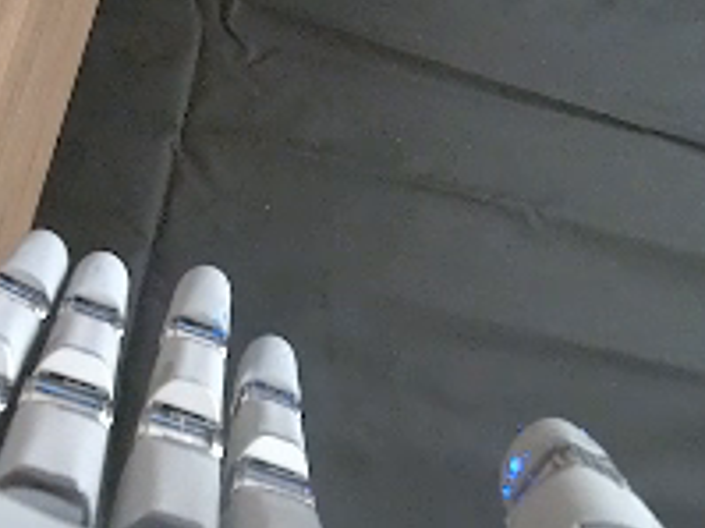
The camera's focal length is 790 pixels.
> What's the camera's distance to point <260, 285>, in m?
0.593 m
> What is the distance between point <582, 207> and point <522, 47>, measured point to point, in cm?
12.6 cm
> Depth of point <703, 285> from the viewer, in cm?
67.7 cm
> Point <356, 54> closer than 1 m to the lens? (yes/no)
Yes
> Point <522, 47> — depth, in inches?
26.4 in
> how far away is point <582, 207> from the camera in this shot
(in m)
0.663 m
